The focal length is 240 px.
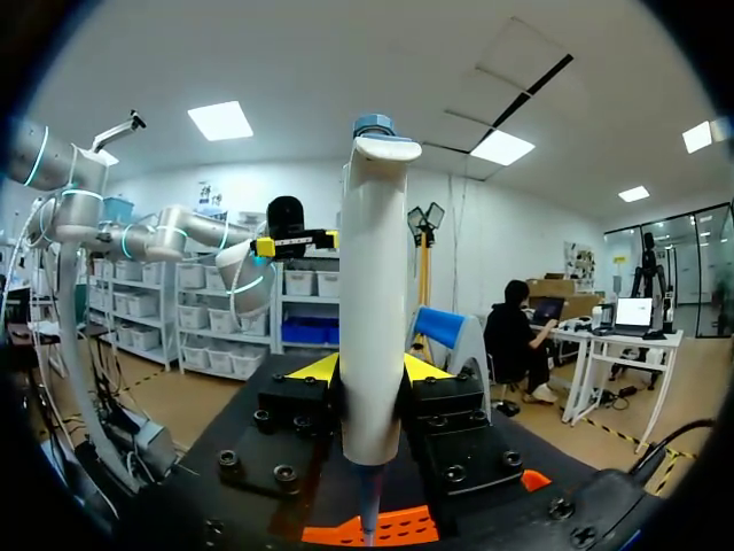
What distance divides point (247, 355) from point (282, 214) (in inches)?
85.60

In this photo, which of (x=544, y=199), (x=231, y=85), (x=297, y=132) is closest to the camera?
(x=231, y=85)

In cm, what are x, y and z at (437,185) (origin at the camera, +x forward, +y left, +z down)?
(300.2, -86.9, -109.3)

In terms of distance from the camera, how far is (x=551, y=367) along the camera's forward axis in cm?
226.0

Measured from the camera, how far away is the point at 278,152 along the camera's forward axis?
2.564 meters

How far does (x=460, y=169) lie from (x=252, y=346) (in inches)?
131.82

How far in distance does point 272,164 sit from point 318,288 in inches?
68.91

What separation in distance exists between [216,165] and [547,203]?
5.266 meters

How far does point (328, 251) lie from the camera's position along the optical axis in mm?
2193

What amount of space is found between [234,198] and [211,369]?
2023 millimetres

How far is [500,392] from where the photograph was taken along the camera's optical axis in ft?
6.514

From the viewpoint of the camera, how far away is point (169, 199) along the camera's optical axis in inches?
95.57

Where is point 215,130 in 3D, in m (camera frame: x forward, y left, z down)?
(1.856, 1.660, -1.456)

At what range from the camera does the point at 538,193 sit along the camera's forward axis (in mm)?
3221

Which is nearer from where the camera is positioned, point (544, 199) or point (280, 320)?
point (280, 320)

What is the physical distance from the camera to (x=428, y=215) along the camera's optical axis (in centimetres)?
207.1

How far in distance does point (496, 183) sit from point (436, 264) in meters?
1.660

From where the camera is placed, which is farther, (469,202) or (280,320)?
(469,202)

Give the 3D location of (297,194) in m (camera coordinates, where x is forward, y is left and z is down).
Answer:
(2.721, 0.891, -0.879)

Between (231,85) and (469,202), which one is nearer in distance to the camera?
(231,85)

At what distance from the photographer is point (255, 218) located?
219.6 centimetres

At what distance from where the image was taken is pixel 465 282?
9.624ft

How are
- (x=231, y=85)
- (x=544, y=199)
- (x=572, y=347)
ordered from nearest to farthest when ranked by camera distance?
(x=231, y=85) → (x=572, y=347) → (x=544, y=199)
